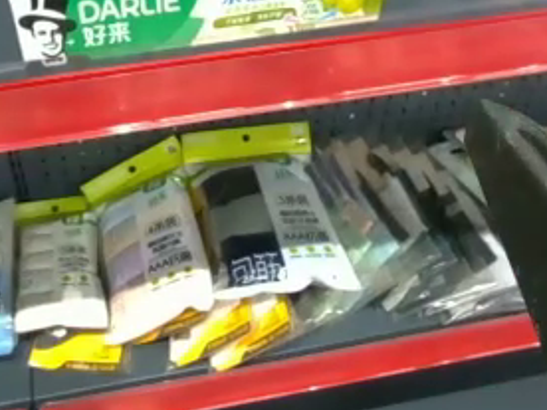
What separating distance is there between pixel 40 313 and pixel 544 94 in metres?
0.76

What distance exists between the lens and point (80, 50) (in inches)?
14.69

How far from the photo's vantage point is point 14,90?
0.37 meters

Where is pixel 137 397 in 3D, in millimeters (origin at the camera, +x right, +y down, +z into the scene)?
(-143, 200, 683)

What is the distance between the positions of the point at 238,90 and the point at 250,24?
42 millimetres

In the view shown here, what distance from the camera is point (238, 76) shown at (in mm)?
407

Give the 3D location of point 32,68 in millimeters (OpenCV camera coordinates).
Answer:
(-145, -83, 371)

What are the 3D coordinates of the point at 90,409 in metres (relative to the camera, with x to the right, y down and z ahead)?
(-0.197, 0.218, 0.695)

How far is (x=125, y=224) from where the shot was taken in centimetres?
76.1

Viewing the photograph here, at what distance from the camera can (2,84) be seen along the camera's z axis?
14.31 inches

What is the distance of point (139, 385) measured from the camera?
68.9cm

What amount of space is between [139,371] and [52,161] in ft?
0.95

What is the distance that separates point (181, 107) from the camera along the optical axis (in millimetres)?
410

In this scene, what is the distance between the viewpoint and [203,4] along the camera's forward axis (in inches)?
14.78

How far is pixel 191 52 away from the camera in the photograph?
39.2cm
